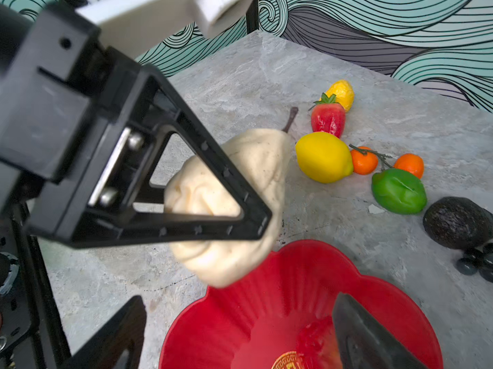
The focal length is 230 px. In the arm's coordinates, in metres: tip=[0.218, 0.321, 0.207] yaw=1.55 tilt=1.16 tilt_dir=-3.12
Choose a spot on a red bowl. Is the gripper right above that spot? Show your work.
Red bowl: pixel (230, 335)
Where the gripper would land: (254, 353)
Offset right in the picture ≈ -0.024 m
Offset up in the picture ≈ 0.014 m
Picture right, in the arm's axes = (cos(yaw), sin(yaw)) = (cos(1.55), sin(1.55)) = (0.021, 1.000)
Picture up, in the arm's axes = (-sin(yaw), cos(yaw)) = (-1.000, 0.021)
Move = offset right × picture right + offset up × picture up = -0.024 × (0.021, 1.000) + 0.014 × (-1.000, 0.021) = (-0.015, -0.024) m
New position = tip + move = (0.218, 0.321) + (-0.015, -0.024) = (0.203, 0.297) m
Length of the move = √((-0.015)² + (-0.024)²) = 0.028 m
Lined up (within 0.02 m)? 0.028 ≥ 0.02, so no
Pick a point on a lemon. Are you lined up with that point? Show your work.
Lemon: pixel (322, 153)
Where the gripper would land: (254, 353)
Offset right in the picture ≈ 0.111 m
Offset up in the picture ≈ 0.215 m
Picture right, in the arm's axes = (cos(yaw), sin(yaw)) = (cos(1.55), sin(1.55)) = (0.021, 1.000)
Picture up, in the arm's axes = (-sin(yaw), cos(yaw)) = (-1.000, 0.021)
Move = offset right × picture right + offset up × picture up = 0.111 × (0.021, 1.000) + 0.215 × (-1.000, 0.021) = (-0.213, 0.116) m
New position = tip + move = (0.218, 0.321) + (-0.213, 0.116) = (0.005, 0.437) m
Length of the move = √((-0.213)² + 0.116²) = 0.243 m
Lined up (within 0.02 m)? 0.243 ≥ 0.02, so no
